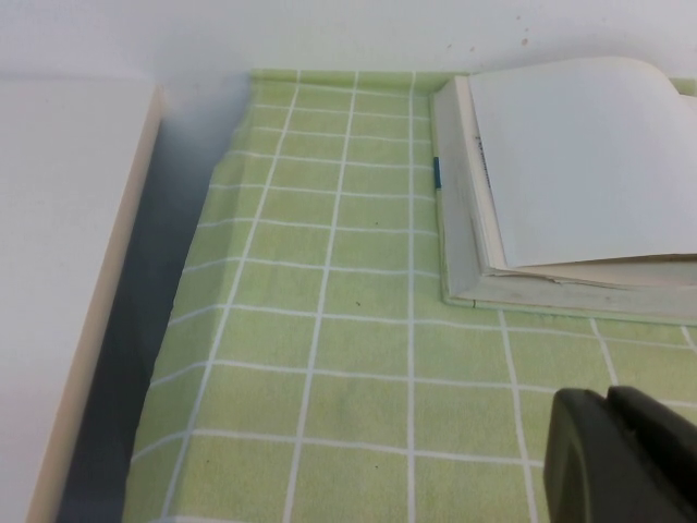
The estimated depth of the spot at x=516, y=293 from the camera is 37.8cm.
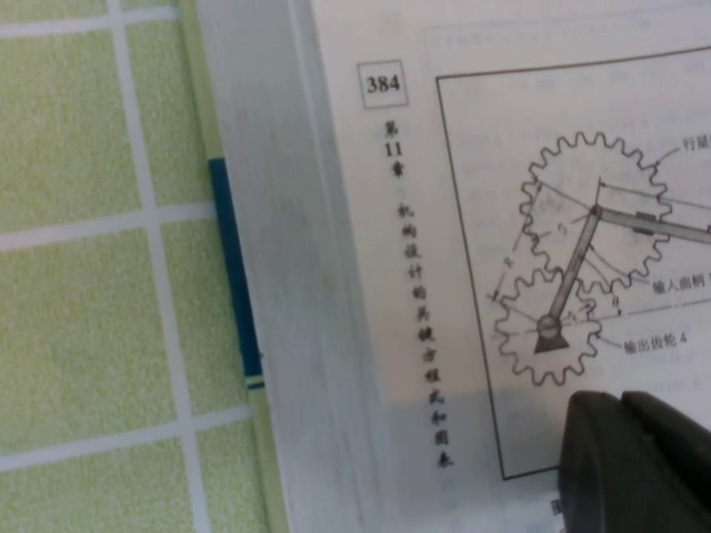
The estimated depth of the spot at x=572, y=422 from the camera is 10.8cm.
